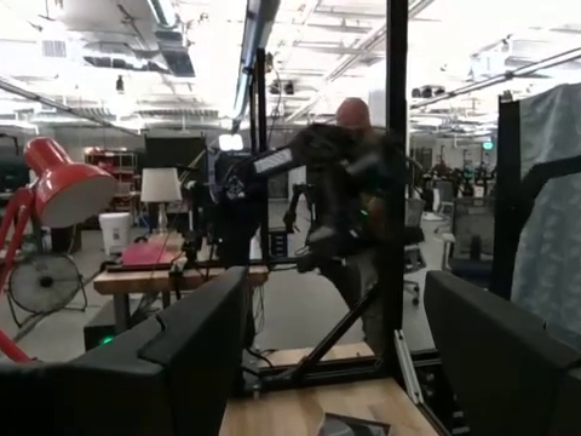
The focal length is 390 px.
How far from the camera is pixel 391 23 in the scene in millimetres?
781

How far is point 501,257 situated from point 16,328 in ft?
13.213

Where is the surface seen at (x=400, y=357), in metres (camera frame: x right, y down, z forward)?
(0.239, 0.305, 0.841)

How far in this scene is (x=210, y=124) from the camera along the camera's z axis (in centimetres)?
558.9

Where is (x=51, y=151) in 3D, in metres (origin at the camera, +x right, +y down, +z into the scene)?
(-0.386, -0.107, 0.648)

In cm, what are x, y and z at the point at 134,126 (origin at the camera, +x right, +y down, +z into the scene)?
(-217.8, -128.2, 559.8)

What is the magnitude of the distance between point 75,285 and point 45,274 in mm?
282

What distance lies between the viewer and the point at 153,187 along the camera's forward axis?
8.700 ft

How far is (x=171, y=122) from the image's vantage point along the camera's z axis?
557.5 centimetres

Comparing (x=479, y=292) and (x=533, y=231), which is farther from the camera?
(x=533, y=231)

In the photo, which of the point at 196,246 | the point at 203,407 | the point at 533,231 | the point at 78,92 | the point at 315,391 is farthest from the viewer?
the point at 78,92

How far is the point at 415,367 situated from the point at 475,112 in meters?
5.618

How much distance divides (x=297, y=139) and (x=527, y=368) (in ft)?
1.797

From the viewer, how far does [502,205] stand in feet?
8.645

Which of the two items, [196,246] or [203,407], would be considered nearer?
[203,407]

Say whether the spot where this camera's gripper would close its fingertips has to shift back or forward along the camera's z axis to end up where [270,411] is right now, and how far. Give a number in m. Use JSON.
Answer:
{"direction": "forward", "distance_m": 0.659}

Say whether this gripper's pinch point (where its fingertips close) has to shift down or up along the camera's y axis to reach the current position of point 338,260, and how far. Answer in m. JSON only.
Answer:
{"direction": "down", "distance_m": 0.043}

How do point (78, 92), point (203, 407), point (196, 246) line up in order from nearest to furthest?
point (203, 407) < point (196, 246) < point (78, 92)

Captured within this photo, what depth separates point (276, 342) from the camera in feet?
9.238

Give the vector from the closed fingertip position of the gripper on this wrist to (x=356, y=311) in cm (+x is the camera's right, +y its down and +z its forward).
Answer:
(12.8, 18.4, 73.5)

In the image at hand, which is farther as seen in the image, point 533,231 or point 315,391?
point 533,231

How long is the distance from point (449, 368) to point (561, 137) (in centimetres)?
270.8

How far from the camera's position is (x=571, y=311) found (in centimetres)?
228.2

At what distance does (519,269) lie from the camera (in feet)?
8.079

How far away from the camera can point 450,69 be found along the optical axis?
5441 millimetres

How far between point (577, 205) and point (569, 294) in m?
0.550

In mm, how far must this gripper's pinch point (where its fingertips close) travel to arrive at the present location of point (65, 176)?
619
